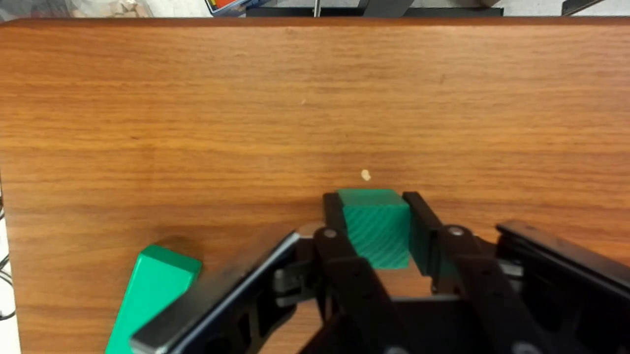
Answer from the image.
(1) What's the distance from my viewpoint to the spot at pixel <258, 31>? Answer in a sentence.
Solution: That's 0.176 metres.
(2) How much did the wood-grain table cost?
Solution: I can't tell the table's price from this photo.
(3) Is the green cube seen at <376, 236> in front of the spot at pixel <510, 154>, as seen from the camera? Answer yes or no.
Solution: yes
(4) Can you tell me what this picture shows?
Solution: A black robotic gripper holds a green block over a brown wood-grain surface, with another green block lying nearby on the left.
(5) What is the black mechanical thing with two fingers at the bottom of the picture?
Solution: A gripper
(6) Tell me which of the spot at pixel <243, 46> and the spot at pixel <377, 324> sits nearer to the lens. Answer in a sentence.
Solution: I'd say the spot at pixel <377, 324>.
